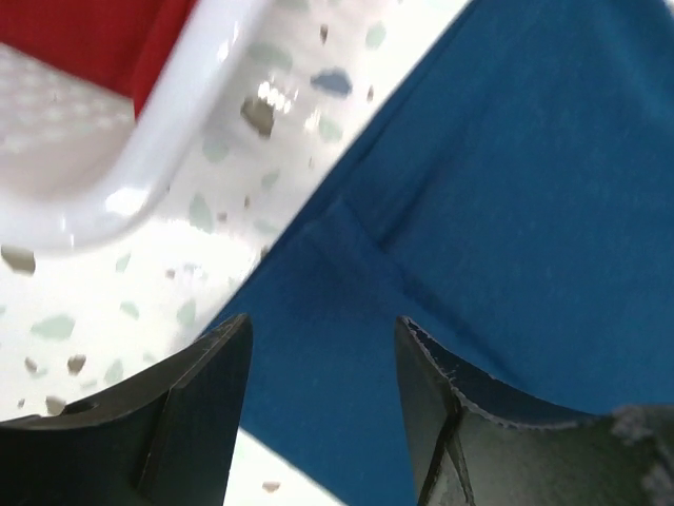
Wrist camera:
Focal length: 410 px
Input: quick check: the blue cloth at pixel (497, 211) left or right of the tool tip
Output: right
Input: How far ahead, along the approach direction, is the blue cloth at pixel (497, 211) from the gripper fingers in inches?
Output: 3
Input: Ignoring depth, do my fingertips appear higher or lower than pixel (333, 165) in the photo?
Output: lower
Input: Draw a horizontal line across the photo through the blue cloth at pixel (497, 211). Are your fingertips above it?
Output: no
